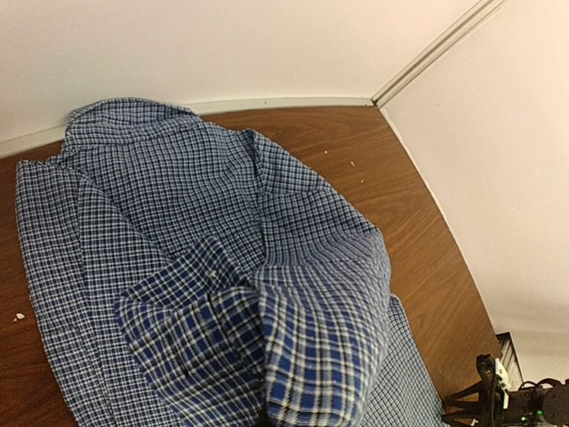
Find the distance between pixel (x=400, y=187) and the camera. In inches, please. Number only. 22.5
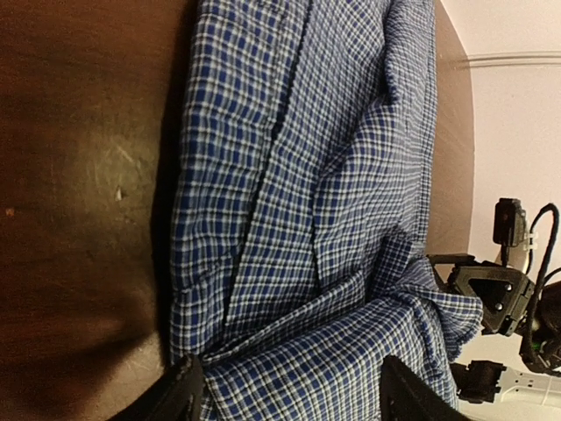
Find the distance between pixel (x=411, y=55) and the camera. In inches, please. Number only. 7.6
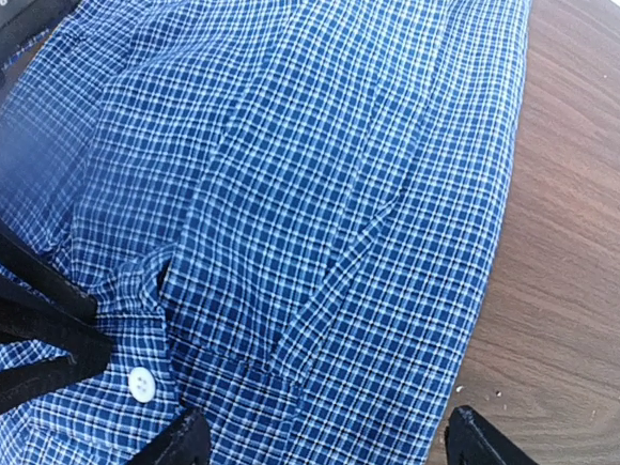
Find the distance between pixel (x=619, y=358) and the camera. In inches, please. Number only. 5.8
